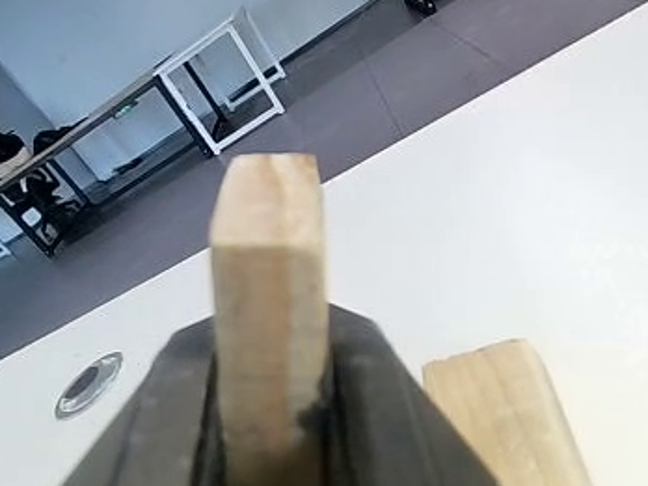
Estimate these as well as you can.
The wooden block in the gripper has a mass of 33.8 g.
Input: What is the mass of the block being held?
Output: The block being held has a mass of 33.8 g.
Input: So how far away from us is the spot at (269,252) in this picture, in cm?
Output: Roughly 6.1 cm
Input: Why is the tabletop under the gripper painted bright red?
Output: The tabletop isn't red; it's white.
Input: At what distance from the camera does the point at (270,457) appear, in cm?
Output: Roughly 6.6 cm
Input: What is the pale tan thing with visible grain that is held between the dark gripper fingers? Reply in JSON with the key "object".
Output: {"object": "wooden block"}
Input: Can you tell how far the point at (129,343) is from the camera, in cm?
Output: Roughly 38.5 cm
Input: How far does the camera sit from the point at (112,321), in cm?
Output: Roughly 43.2 cm
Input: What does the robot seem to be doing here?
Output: Picking up wooden blocks
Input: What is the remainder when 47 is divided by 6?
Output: The remainder is 5.
